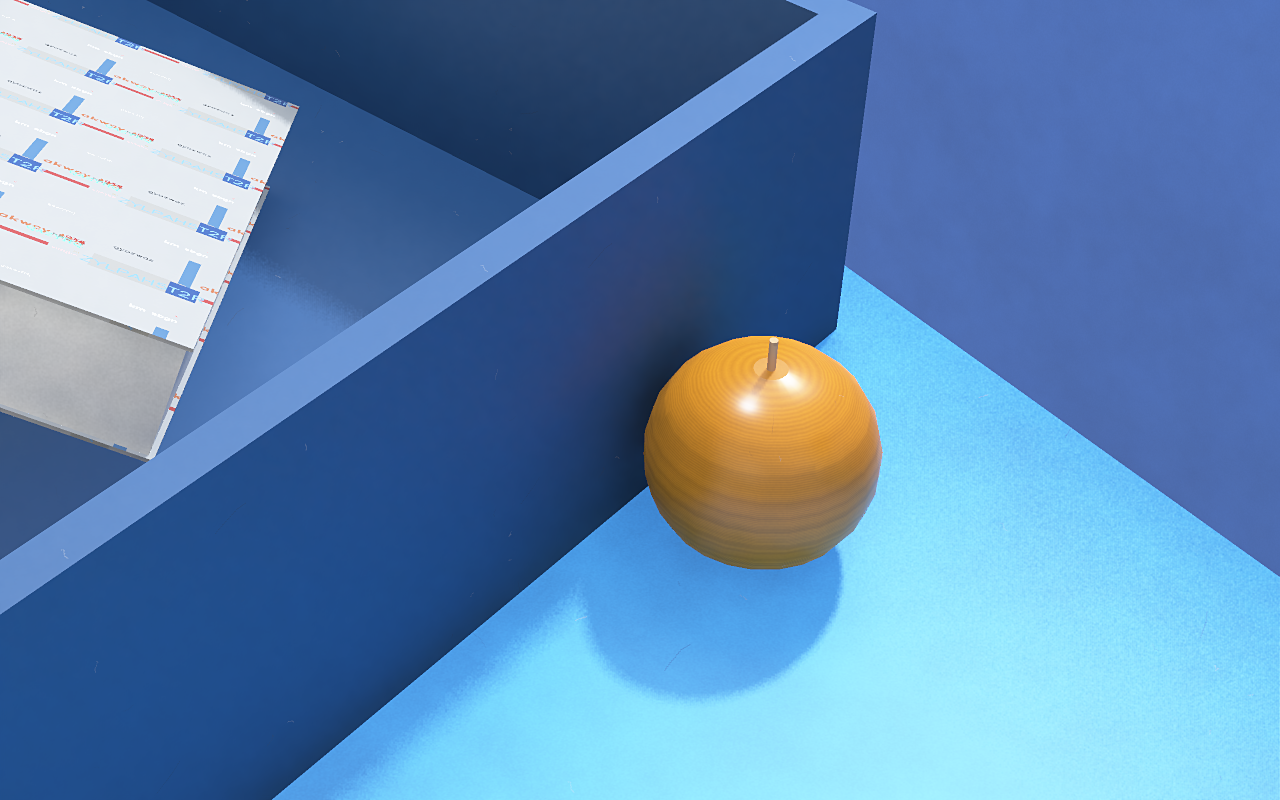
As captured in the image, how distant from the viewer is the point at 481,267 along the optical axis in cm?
52.4

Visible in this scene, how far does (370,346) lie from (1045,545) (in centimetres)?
23.3

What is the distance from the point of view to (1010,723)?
0.577 meters

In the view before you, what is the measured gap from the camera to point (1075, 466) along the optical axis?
0.657 meters

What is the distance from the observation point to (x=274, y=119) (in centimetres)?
71.0

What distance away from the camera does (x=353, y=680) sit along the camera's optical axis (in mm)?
554

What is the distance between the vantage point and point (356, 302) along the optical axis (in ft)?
2.297

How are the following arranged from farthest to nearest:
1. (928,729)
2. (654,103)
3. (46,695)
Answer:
(654,103) > (928,729) > (46,695)

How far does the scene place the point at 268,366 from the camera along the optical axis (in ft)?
2.210

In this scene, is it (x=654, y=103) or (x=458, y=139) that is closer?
(x=654, y=103)

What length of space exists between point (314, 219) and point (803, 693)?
0.860ft

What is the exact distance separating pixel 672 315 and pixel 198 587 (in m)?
0.180

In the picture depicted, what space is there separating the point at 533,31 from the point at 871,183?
596 millimetres

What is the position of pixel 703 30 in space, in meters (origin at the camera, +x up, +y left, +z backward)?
(0.115, -0.020, -0.657)

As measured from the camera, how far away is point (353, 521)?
0.520m

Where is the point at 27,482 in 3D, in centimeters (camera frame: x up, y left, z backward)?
(-2.4, 18.2, -62.9)

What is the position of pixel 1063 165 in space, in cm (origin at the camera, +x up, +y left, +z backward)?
(12.6, -22.8, -114.1)

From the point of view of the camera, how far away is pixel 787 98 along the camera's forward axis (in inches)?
23.81

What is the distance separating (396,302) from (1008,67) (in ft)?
2.300

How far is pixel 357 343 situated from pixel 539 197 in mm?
257

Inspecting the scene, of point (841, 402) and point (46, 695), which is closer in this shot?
point (46, 695)

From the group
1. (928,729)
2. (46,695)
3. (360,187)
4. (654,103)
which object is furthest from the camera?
(360,187)

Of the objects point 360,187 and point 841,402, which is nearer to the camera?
point 841,402
